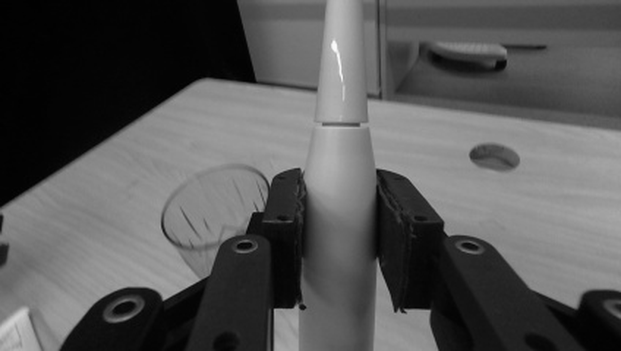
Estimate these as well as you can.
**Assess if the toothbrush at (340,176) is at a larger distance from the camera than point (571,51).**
No

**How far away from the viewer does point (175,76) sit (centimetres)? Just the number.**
134.4

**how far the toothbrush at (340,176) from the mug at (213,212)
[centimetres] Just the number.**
17.8

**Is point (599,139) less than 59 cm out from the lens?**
Yes

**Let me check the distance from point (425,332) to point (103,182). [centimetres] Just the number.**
43.5

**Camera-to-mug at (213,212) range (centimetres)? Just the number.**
24.4

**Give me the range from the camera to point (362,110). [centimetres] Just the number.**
9.1

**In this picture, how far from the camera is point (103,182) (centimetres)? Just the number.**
43.5

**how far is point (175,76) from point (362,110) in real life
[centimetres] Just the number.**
144.0

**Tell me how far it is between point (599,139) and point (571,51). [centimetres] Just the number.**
165.8

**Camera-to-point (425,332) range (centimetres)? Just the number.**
22.8

